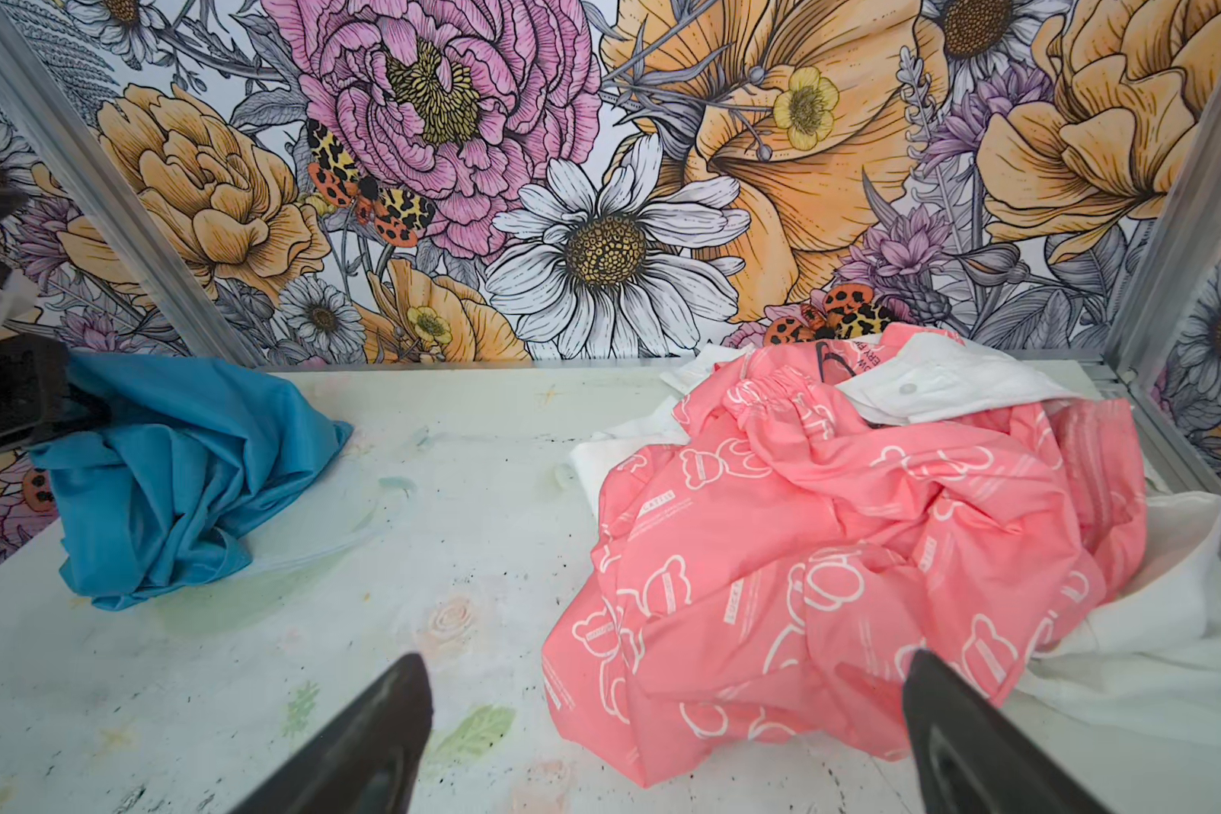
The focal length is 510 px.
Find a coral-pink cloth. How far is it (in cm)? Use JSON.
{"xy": [819, 552], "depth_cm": 26.0}
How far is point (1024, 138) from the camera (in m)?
0.468
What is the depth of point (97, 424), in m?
0.427
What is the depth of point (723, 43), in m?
0.464
